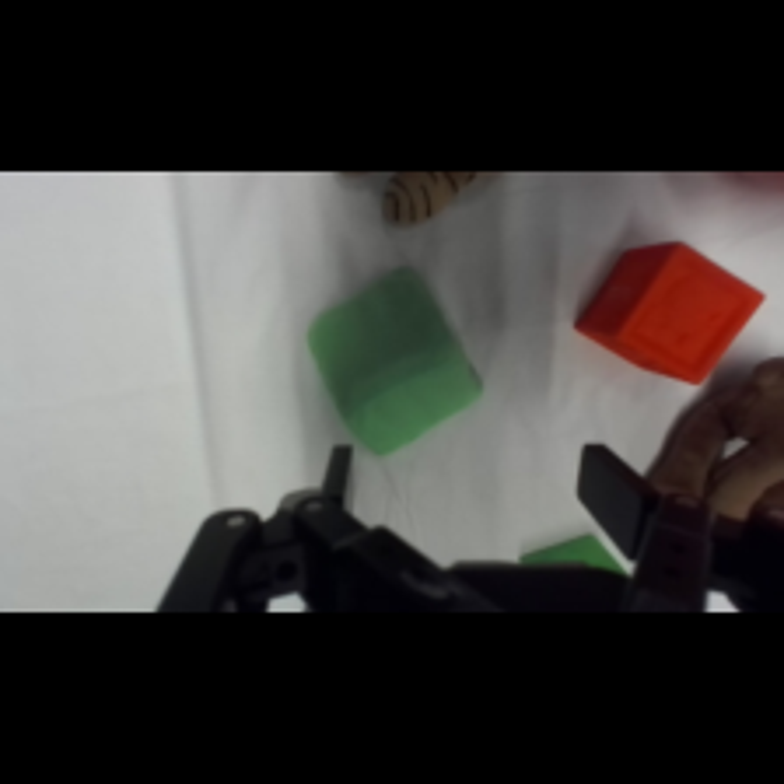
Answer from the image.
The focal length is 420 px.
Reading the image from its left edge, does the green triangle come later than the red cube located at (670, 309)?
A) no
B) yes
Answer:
A) no
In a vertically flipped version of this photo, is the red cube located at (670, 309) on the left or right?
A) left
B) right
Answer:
B) right
